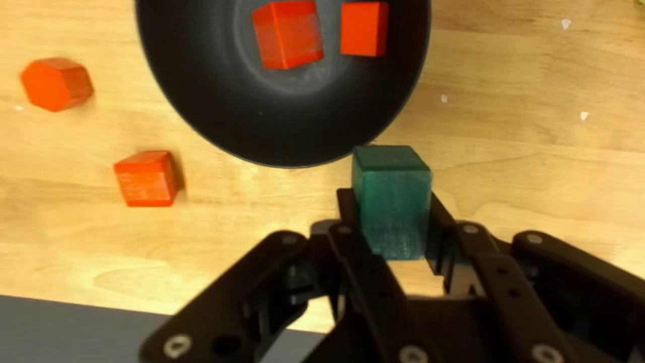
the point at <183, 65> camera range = 24.9 cm.
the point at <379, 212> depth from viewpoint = 14.2 cm.
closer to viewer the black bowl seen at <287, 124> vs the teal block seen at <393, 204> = The teal block.
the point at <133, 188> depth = 30.1 cm.
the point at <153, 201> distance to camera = 30.7 cm.
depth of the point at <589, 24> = 25.5 cm.
